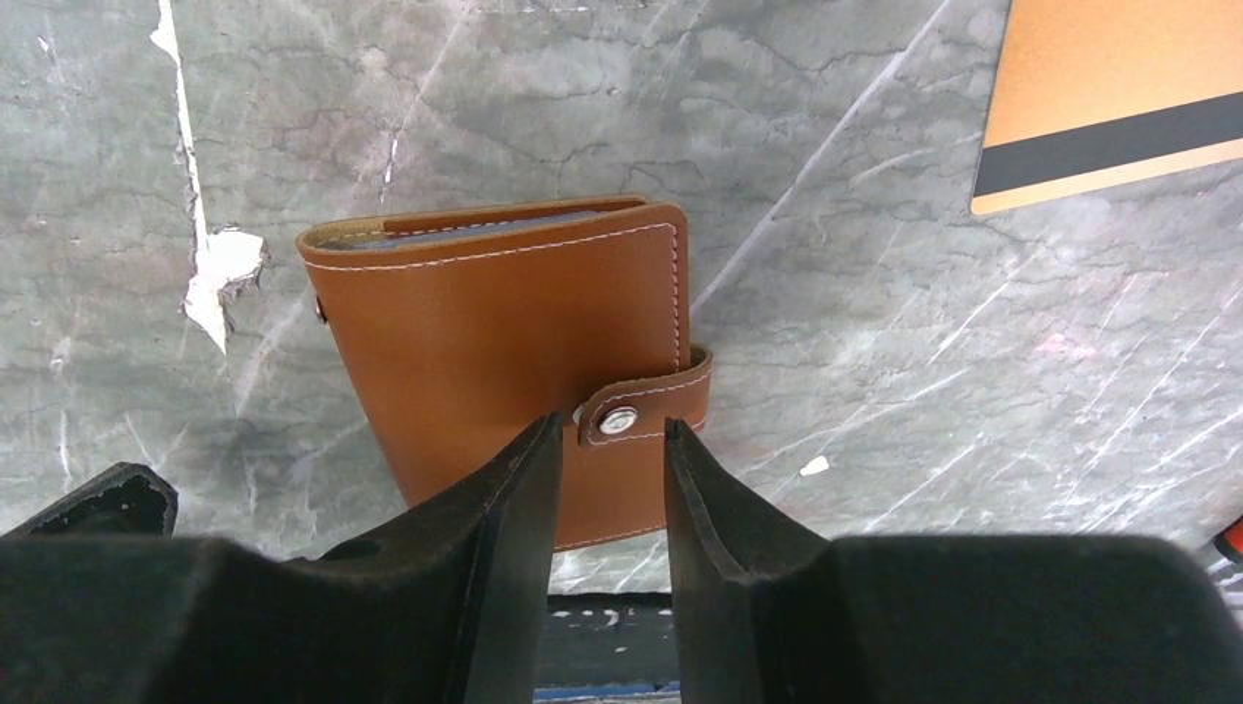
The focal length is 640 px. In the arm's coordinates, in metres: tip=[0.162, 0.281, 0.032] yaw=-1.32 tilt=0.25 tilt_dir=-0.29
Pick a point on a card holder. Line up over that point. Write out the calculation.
Card holder: at (506, 311)
Spot straight below the gripper: (608, 428)
Gap right in the picture: about -0.020 m
Gap up in the picture: about 0.033 m
Picture right, in the arm's axes = (cos(yaw), sin(yaw)) = (cos(-1.32), sin(-1.32)) = (0.248, -0.969)
Picture up, in the arm's axes = (-sin(yaw), cos(yaw)) = (0.969, 0.248)
Move = gap right * picture right + gap up * picture up = -0.020 * (0.248, -0.969) + 0.033 * (0.969, 0.248) = (0.027, 0.028) m
New position = tip + move = (0.162, 0.281) + (0.027, 0.028) = (0.189, 0.309) m
Length of the move = sqrt(0.027^2 + 0.028^2) = 0.039 m
Lined up to begin with (within 0.02 m)? 0.039 >= 0.02, so no
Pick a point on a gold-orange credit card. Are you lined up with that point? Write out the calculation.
Gold-orange credit card: at (1116, 110)
Spot straight below the gripper: (608, 428)
Gap right in the picture: about 0.124 m
Gap up in the picture: about 0.060 m
Picture right, in the arm's axes = (cos(yaw), sin(yaw)) = (cos(-1.32), sin(-1.32)) = (0.248, -0.969)
Picture up, in the arm's axes = (-sin(yaw), cos(yaw)) = (0.969, 0.248)
Move = gap right * picture right + gap up * picture up = 0.124 * (0.248, -0.969) + 0.060 * (0.969, 0.248) = (0.089, -0.105) m
New position = tip + move = (0.162, 0.281) + (0.089, -0.105) = (0.251, 0.176) m
Length of the move = sqrt(0.089^2 + (-0.105)^2) = 0.138 m
Lined up (within 0.02 m)? 0.138 >= 0.02, so no
